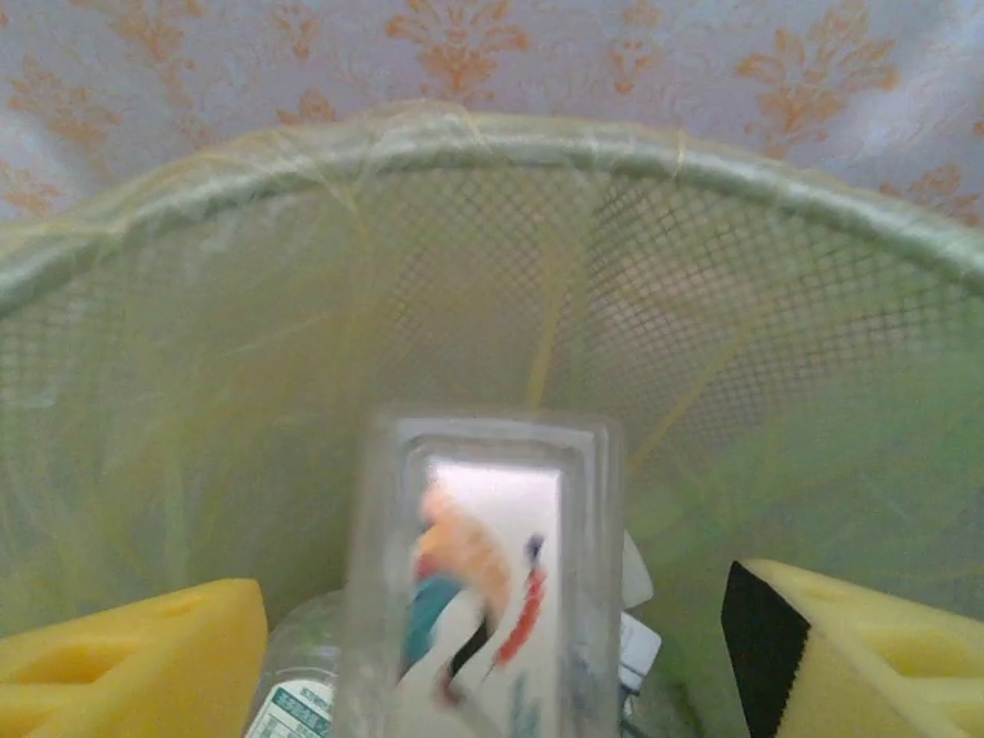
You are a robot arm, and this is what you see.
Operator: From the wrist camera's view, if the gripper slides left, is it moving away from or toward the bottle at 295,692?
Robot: toward
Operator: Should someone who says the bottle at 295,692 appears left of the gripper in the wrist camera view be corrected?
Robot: no
